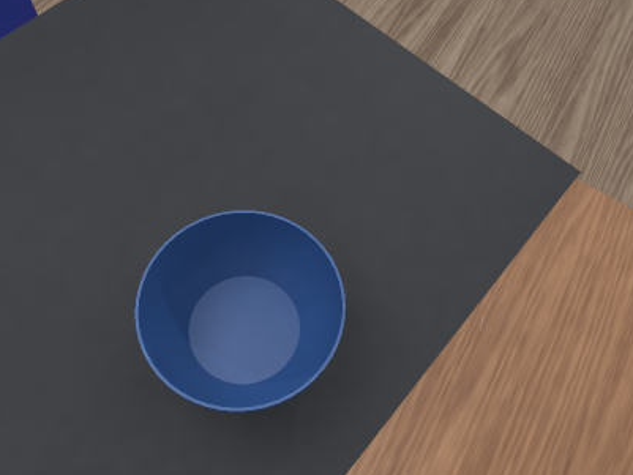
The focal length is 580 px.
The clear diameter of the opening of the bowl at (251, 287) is 11.3 cm.
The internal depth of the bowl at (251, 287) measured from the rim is 5.2 cm.
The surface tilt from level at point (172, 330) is 55°.
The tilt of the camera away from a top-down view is 25°.
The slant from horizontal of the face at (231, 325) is 0°.
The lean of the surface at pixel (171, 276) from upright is 22°.
